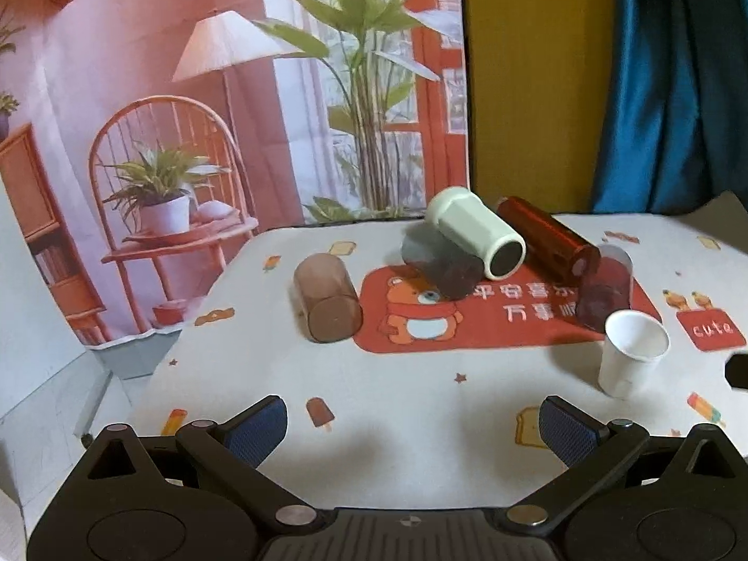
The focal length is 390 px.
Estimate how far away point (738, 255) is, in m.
0.503
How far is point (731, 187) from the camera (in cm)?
52.5
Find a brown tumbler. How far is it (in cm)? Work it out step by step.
Position in the image: (323, 281)
Opposite edges: (301, 304), (354, 289)
Span in the image = √((354 - 301)² + (304 - 289)²) = 55 px
Physical span ≈ 5.9 cm
Depth = focal length × physical span / span in the image = 390 × 5.9 / 55 = 41.8 cm
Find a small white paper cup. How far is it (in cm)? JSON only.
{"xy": [621, 366], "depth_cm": 30.5}
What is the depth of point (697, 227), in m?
0.586
